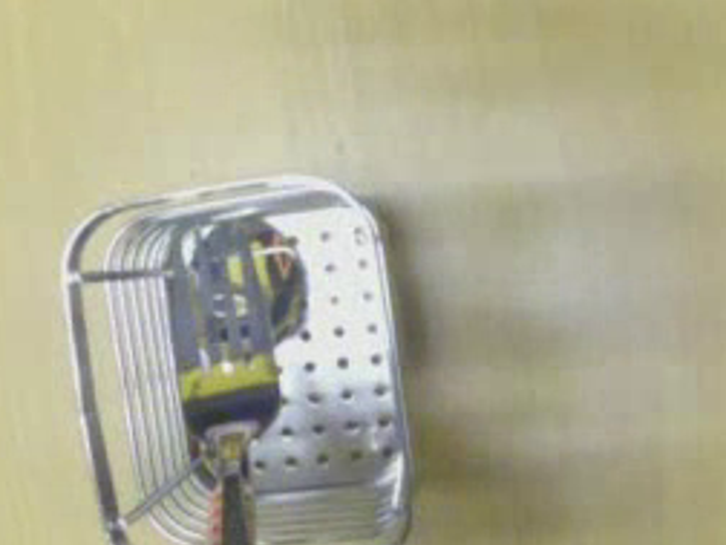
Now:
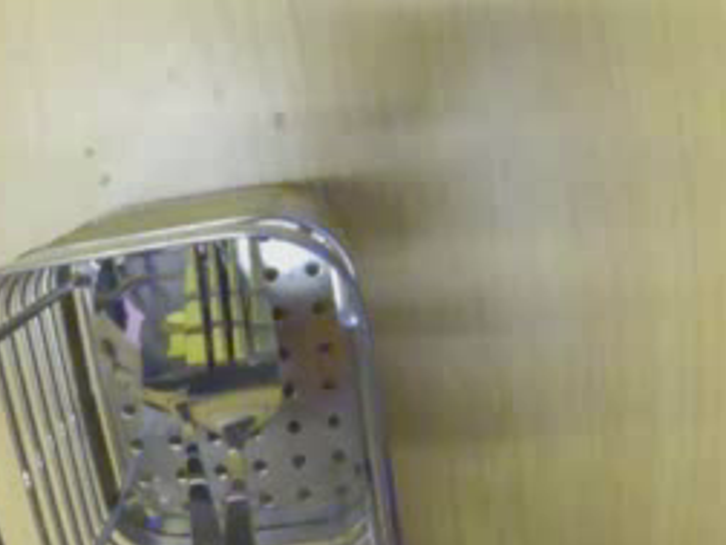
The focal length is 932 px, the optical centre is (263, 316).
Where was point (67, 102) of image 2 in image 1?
[178, 142]
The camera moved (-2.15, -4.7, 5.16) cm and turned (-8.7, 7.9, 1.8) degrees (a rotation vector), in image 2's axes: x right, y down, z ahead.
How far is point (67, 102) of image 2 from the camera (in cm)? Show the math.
Same point in image 1: (178, 142)
Lens distortion: too large to triangulate
Depth by eye ≈ 24.1 cm
